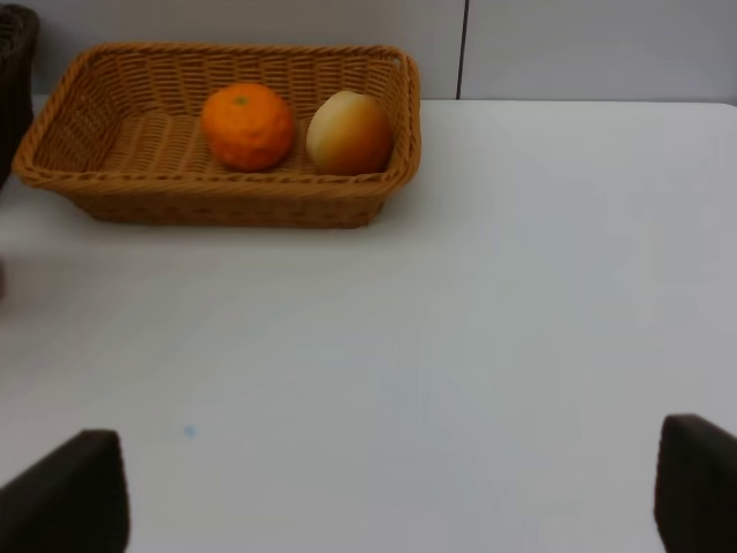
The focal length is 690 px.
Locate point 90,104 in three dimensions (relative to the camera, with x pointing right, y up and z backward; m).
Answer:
(-0.238, 0.153, -0.605)

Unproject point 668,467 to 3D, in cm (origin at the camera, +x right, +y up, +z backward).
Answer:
(4.9, -3.0, -11.4)

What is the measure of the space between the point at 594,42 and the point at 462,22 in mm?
123

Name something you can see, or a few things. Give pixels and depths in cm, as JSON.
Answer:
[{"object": "tan basket", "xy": [232, 206], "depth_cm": 52.8}]

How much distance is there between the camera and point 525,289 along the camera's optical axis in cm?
51.1

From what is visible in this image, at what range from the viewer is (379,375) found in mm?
459

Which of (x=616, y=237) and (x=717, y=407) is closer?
(x=717, y=407)

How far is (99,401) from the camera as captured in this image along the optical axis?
1.468 ft

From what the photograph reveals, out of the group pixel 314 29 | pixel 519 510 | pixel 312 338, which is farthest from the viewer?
pixel 314 29

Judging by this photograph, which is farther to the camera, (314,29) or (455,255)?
(314,29)

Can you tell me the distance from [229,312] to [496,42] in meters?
0.358

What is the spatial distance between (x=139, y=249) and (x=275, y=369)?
0.165m

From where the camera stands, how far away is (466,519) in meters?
0.390

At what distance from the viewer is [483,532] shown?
1.263 ft

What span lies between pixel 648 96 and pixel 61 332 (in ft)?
1.851

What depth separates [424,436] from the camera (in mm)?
427

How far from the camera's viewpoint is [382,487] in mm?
404

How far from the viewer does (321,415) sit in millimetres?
438
